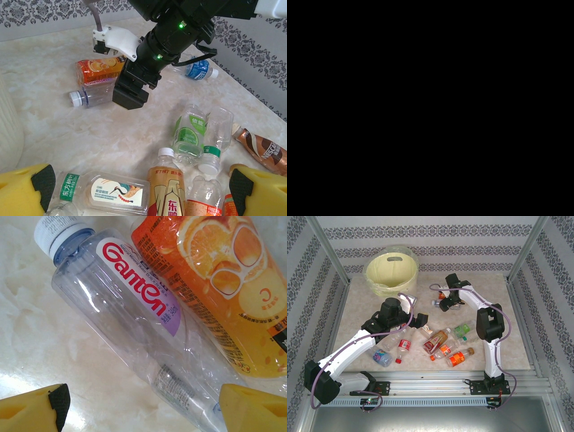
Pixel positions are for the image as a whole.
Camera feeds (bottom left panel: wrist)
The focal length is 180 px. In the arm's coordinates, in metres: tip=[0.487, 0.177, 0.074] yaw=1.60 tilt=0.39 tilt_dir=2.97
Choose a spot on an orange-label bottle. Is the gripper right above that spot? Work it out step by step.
Orange-label bottle: at (224, 292)
Spot straight below the gripper: (138, 361)
Gap right in the image ≈ 0.044 m
Gap up in the image ≈ 0.053 m
Image right, in the arm's axes = (cos(yaw), sin(yaw)) = (cos(1.60), sin(1.60)) = (-0.029, 1.000)
Image up, in the arm's axes = (-sin(yaw), cos(yaw)) = (-1.000, -0.029)
Move = gap right × image right + gap up × image up = 0.044 × (-0.029, 1.000) + 0.053 × (-1.000, -0.029) = (-0.054, 0.042) m
Target = tip + move = (0.487, 0.177) + (-0.054, 0.042) = (0.433, 0.219) m
Length of the move = √((-0.054)² + 0.042²) = 0.068 m
Lined up (within 0.02 m)? 0.068 ≥ 0.02, so no
